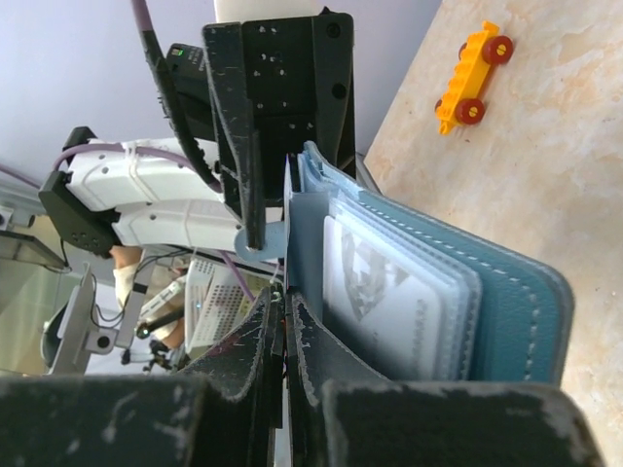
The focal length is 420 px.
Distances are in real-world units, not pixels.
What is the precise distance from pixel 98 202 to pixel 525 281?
44.5cm

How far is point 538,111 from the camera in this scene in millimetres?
374

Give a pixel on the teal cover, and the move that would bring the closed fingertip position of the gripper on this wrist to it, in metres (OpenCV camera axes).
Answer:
(515,302), offset (0.045, -0.010, -0.075)

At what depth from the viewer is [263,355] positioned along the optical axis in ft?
0.28

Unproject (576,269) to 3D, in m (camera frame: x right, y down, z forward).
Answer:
(0.183, 0.025, 0.295)

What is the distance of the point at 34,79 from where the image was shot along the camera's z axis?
654 millimetres

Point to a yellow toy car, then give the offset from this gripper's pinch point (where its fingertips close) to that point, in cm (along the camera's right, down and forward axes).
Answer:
(470,77), offset (17.6, -18.5, 29.8)

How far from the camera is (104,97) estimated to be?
0.68 metres

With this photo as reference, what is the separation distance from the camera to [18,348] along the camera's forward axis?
13.301 ft

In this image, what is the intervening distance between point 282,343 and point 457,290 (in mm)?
43

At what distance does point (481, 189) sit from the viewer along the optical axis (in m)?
0.42

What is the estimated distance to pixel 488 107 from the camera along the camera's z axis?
445 millimetres

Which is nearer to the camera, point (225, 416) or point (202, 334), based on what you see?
point (225, 416)

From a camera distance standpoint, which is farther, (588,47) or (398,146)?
(398,146)

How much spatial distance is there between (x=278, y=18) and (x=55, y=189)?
0.31 m

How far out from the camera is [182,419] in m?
0.03

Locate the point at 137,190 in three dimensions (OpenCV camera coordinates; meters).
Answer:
(-0.175, -0.043, 0.416)

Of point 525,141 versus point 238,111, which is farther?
point 525,141

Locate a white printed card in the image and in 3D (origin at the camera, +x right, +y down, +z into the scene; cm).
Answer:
(380,282), at (1.8, 1.3, 11.2)

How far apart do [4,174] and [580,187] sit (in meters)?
0.87
